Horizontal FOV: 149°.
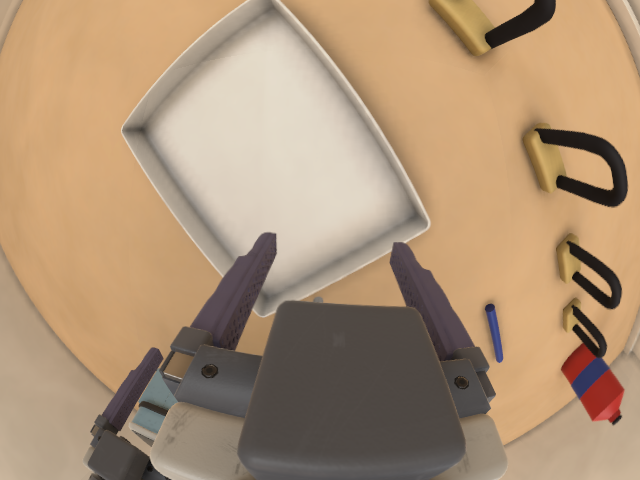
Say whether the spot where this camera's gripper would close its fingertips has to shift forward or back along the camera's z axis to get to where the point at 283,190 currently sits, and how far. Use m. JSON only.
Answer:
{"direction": "forward", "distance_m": 0.132}

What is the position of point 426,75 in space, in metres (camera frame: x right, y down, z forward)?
(0.132, -0.204, 0.233)

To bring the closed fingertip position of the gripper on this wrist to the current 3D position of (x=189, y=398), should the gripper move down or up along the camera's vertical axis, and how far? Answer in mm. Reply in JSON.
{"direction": "down", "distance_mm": 32}

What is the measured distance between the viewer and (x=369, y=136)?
26.8 centimetres

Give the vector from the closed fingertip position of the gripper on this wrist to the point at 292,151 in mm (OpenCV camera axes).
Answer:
(-43, -113, 112)

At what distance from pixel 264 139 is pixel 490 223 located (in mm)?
339

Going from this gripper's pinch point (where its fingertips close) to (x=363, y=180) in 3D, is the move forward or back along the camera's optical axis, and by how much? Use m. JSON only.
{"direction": "forward", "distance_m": 0.122}

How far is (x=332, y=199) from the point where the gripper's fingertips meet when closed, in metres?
0.145

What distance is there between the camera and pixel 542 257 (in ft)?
1.042

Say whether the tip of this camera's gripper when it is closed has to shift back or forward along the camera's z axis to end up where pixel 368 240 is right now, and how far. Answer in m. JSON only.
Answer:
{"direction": "forward", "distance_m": 0.152}

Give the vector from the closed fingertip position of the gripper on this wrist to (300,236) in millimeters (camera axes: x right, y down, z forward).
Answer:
(-36, -10, 156)

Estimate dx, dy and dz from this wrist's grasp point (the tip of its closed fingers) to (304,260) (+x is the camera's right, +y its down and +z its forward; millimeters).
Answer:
(-32, 23, 170)

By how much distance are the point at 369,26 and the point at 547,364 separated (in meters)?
0.960

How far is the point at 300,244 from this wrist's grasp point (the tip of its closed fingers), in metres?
0.164

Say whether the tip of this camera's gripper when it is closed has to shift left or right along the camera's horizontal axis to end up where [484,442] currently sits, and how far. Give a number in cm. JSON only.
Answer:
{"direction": "right", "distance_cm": 2.7}

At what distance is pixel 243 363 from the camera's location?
0.185 ft

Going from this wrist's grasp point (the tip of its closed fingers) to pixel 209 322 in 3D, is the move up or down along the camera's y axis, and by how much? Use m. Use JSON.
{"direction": "down", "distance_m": 0.025}

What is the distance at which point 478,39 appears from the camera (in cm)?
17.9

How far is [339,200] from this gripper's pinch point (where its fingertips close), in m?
0.145

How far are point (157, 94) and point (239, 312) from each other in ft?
1.024
